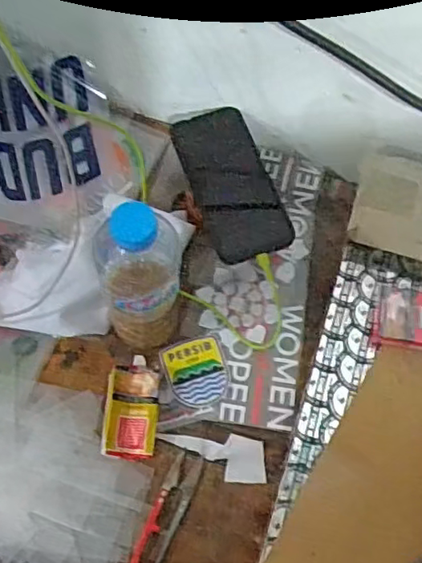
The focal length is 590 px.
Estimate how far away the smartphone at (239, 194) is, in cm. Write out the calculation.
Edge pixels: (207, 112), (259, 254)
Actual span across the line of sight ≈ 16.0 cm
Apparent span = √((259 - 207)² + (254 - 112)²) = 151 px
Distance from the camera = focal length · actual span / apparent span = 590 · 16.0 / 151 = 62.5 cm
